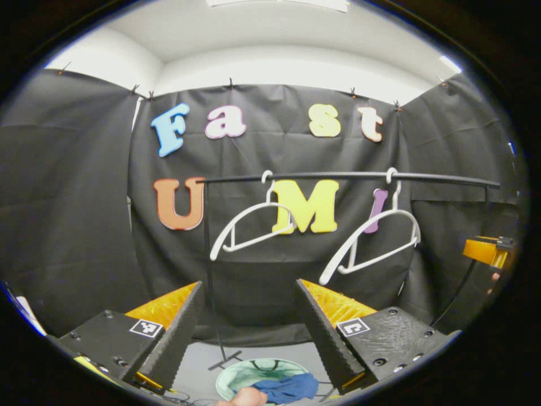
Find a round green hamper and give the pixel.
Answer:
(244, 373)

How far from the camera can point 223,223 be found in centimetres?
81.8

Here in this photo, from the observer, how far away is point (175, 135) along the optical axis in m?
0.762

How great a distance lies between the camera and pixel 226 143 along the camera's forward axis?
2.582ft

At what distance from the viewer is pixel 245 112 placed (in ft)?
2.593

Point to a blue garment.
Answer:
[289,388]

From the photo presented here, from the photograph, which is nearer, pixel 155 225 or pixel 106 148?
pixel 106 148

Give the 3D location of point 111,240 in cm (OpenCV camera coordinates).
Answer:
(-68.6, 18.5, 54.4)

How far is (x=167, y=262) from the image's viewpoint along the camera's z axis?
2.602 feet

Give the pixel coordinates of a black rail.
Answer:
(343, 176)

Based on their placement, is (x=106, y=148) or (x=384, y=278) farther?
(x=384, y=278)

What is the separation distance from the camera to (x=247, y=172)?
0.801 meters

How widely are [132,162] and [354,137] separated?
3.777 feet

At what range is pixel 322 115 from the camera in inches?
31.49

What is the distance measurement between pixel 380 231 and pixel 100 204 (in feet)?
4.421

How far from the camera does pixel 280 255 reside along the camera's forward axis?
80.7cm

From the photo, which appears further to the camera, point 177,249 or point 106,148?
point 177,249

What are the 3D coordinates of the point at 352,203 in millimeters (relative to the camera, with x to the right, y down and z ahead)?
(409, 0, 832)

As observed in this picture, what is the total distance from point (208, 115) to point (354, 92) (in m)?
0.891

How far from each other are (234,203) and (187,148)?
39.5 centimetres
